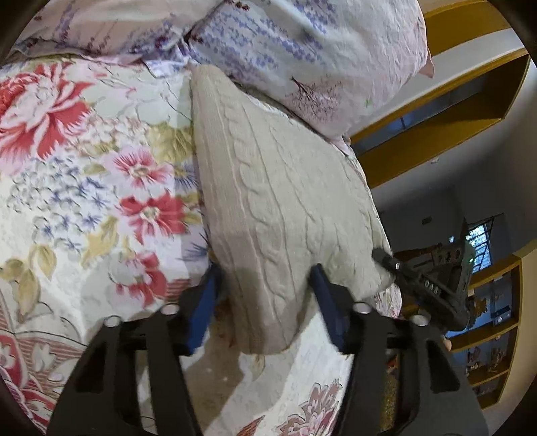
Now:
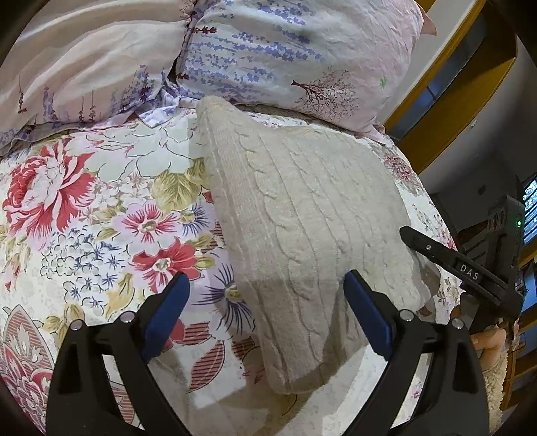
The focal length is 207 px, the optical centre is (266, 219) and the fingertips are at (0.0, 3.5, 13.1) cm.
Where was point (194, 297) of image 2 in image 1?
[179, 252]
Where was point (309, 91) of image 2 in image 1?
[301, 90]
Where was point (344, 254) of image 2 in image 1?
[310, 239]
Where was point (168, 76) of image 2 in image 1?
[185, 34]
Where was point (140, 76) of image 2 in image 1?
[166, 24]
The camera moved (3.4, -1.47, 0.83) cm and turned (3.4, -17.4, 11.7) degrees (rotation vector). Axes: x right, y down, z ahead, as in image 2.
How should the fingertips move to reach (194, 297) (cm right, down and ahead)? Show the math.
In image 1: (179, 252)
Lens distortion: small
With the camera's turn undone = (179, 252) rotated by (-3.4, 17.4, -11.7) degrees = (254, 272)
Disparity in x = 254 − 194 = 60 px
Pixels from centre = 254 − 266 = -12 px
Depth = (focal length × move right − pixels from centre × move ahead) / disparity = (207 × 3.4 − (-12) × 0.83) / 60 = (703.8 − (-9.96)) / 60 = 713.76 / 60 = 11.9 cm
Right of the camera ≈ -4.6 cm
Down from the camera ≈ 5.0 cm
From the fingertips = (right, down, depth) − fingertips = (-4.6, 5.0, 11.9) − (0.0, 3.5, 13.1) = (-4.6, 1.5, -1.2) cm
If I closed now, would that point be between the fingertips? maybe
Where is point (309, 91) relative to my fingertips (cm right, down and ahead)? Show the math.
In image 1: (301, 90)
Lens distortion: too large to triangulate
Depth by eye ≈ 25.9 cm
Right of the camera ≈ 6.3 cm
Down from the camera ≈ -18.8 cm
From the fingertips = (right, down, depth) − fingertips = (6.3, -18.8, 25.9) − (0.0, 3.5, 13.1) = (6.3, -22.3, 12.8) cm
If I closed now, would that point be between the fingertips? no
